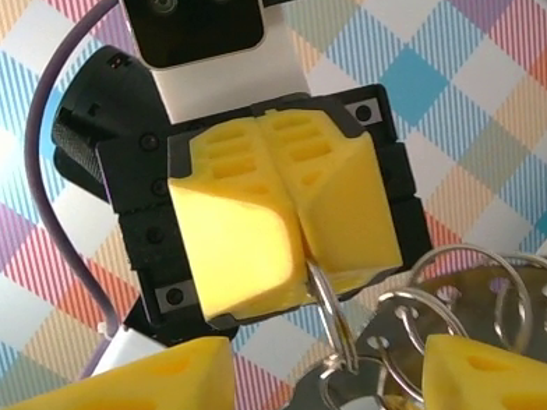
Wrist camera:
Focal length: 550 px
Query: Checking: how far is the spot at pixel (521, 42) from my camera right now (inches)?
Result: Roughly 30.6 in.
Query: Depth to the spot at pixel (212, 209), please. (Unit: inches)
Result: It's 4.8 in away.
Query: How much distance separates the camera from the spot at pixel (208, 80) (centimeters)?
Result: Maybe 18.6 cm.
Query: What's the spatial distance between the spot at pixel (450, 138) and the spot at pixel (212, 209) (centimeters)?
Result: 74.7 cm
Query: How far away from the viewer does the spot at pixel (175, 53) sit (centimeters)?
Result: Looks like 17.4 cm.
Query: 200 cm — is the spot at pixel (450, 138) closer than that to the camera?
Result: Yes.
